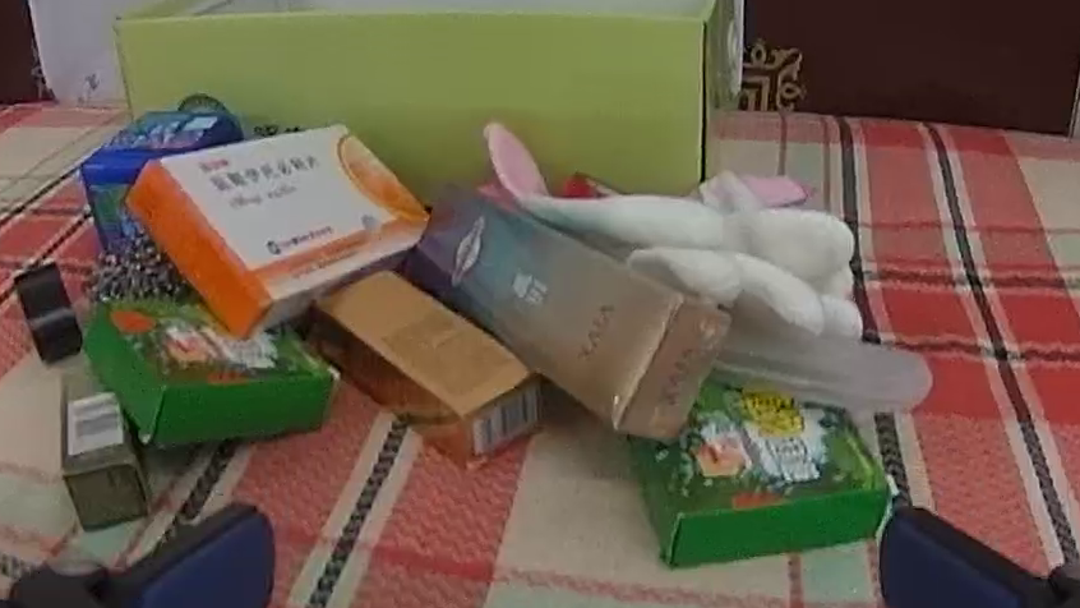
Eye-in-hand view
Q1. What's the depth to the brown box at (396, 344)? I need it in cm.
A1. Close to 29.2 centimeters.

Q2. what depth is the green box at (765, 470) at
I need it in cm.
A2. Close to 24.9 centimeters.

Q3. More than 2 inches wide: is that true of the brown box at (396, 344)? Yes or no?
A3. No.

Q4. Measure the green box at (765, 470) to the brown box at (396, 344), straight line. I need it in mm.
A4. Roughly 119 millimeters in a straight line.

